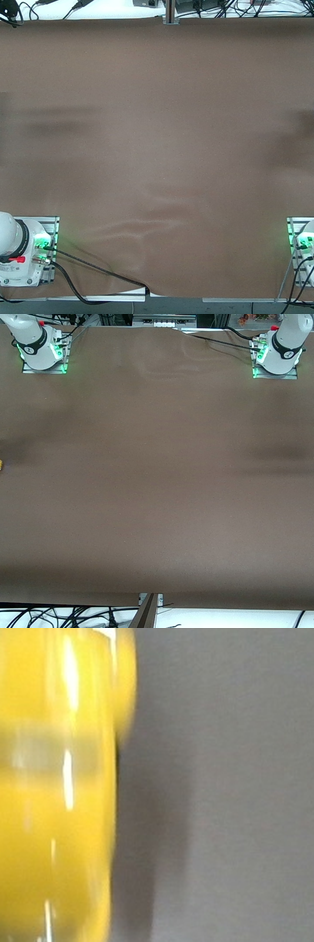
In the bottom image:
the spot at (87, 739) depth value (m) = 0.13
range the spot at (56, 774) to the spot at (151, 938) (m) = 0.07
line length the spot at (121, 851) to the car near (36, 800) (m) = 0.05
depth margin the spot at (151, 938) over the car near (36, 800) (m) = 0.04
